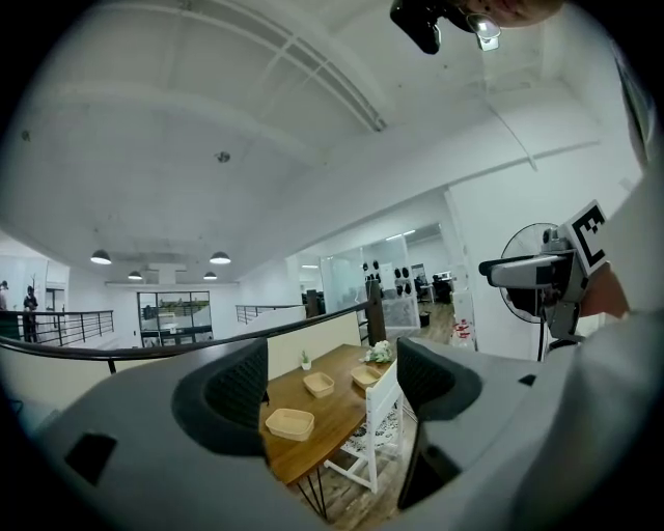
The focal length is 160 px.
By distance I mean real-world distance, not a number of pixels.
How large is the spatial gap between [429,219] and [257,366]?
12.519ft

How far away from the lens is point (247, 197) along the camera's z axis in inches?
121.68

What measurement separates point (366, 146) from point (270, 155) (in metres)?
1.610

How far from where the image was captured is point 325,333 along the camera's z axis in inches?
46.32

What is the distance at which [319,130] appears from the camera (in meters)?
2.007

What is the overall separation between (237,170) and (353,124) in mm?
2154

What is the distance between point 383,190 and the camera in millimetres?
1874

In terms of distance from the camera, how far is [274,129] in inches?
73.05

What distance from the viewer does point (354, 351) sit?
1104 mm

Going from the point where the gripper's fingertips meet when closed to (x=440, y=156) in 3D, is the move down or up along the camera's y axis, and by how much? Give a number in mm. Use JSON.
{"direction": "up", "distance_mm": 1296}

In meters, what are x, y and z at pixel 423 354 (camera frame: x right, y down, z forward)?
(0.042, 0.042, 0.061)

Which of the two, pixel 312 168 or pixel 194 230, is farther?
pixel 194 230

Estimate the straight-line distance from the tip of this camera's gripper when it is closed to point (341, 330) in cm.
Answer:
132.8

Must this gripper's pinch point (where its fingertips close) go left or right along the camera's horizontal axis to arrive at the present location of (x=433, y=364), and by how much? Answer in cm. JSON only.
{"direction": "right", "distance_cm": 3.4}

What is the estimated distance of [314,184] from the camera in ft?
9.010

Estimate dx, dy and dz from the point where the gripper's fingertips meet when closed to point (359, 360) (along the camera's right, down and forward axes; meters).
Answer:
(0.162, 0.593, 0.824)

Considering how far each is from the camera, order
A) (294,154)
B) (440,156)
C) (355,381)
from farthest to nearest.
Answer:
(294,154) → (440,156) → (355,381)

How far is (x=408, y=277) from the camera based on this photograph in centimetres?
348.6

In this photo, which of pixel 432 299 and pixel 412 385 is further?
pixel 432 299

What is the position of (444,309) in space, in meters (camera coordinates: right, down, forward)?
(3.375, 1.417, 4.092)

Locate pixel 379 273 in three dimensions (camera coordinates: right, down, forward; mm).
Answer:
(1175, 259, 3953)

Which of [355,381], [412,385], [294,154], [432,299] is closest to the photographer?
[412,385]

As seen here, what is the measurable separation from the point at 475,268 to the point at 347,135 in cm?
264.0

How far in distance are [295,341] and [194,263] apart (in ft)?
19.613

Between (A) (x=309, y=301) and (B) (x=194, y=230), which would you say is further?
(B) (x=194, y=230)

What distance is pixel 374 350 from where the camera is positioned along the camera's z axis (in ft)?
3.017

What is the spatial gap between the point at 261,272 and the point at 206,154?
11.419ft
